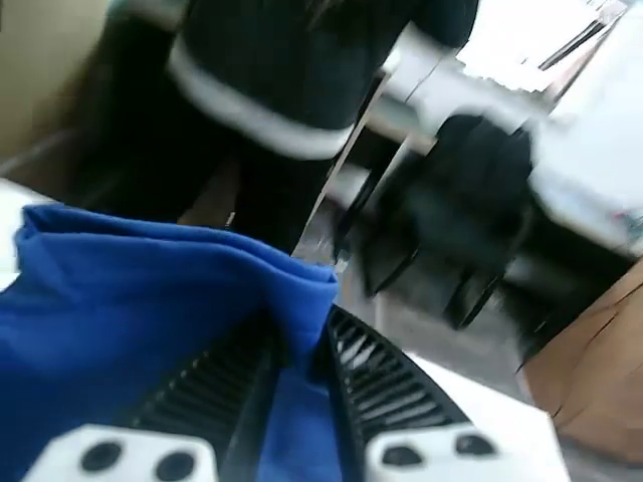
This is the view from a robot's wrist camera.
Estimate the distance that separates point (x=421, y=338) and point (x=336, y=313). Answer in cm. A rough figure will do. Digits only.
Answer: 178
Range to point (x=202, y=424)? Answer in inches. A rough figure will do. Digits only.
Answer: 3
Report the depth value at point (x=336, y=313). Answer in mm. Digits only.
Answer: 126
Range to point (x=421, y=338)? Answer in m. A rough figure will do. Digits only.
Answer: 1.83
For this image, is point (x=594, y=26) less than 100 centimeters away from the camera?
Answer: No.
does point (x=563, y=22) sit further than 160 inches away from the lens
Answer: No.
